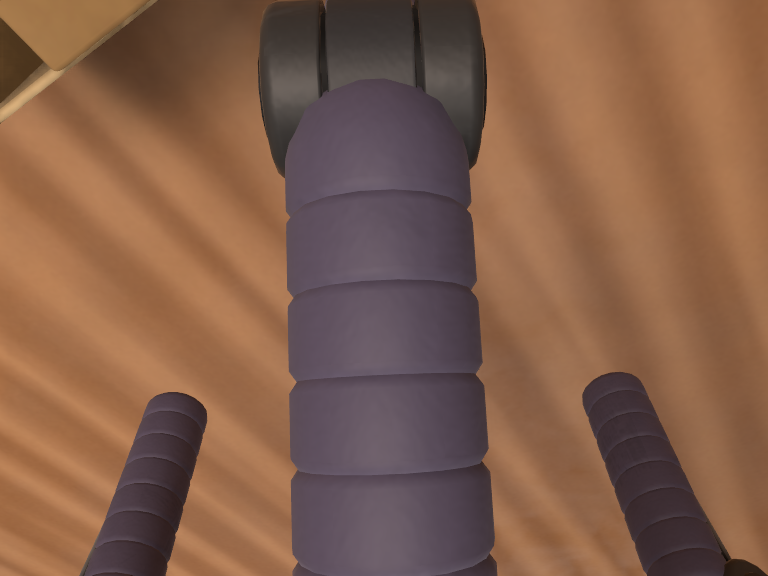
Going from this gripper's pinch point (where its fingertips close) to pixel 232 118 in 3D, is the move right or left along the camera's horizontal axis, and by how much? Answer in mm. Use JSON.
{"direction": "left", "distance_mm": 51}

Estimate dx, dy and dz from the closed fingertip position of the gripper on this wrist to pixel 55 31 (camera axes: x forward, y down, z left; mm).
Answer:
(3, -56, 69)

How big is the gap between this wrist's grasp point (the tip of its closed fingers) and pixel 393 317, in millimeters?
92

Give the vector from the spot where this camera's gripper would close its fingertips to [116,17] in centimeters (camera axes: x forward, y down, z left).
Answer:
(0.1, -5.8, 5.6)

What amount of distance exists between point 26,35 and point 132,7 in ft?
0.08

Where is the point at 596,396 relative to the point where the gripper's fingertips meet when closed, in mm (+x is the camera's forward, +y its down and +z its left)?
(10, 21, -46)

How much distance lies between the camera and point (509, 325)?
27.7cm

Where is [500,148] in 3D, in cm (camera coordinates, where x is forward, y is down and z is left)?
(22.4, -4.8, -4.0)

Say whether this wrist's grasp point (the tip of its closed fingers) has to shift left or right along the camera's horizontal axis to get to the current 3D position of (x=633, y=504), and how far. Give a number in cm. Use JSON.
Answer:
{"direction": "right", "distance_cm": 4.6}

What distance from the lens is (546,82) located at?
0.686ft

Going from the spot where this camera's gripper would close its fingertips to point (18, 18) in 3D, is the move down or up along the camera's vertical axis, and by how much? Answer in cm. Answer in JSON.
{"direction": "up", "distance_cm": 5.8}

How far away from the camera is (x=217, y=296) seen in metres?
0.26

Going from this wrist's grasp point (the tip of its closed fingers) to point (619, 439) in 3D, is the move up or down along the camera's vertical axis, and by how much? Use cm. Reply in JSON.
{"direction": "down", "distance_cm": 2.8}

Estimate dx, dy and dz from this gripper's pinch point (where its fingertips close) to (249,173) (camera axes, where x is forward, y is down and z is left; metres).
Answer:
(0.096, -0.043, 0.048)

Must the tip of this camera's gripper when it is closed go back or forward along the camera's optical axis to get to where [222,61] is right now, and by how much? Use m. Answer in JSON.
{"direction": "forward", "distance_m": 0.070}

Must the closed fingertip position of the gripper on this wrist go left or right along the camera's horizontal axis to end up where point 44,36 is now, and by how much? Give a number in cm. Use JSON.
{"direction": "left", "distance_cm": 7.2}

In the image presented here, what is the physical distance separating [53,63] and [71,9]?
0.52 inches

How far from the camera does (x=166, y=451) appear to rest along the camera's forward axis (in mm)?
134

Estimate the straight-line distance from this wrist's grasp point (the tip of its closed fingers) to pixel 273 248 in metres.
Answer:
0.12
